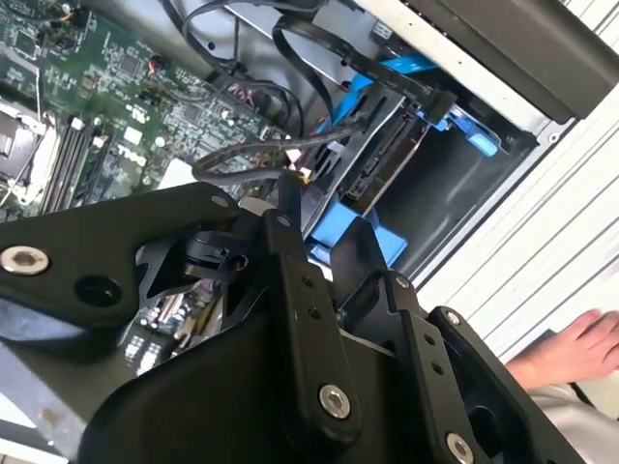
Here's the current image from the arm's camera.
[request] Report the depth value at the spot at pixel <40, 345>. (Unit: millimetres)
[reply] 64
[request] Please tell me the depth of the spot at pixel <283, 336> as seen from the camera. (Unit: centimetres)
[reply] 7.7
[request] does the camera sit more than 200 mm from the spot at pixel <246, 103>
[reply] Yes
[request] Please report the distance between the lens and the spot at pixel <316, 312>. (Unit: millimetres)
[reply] 85
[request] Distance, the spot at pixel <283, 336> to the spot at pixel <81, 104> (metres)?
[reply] 0.337
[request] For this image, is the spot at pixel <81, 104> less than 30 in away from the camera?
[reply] Yes
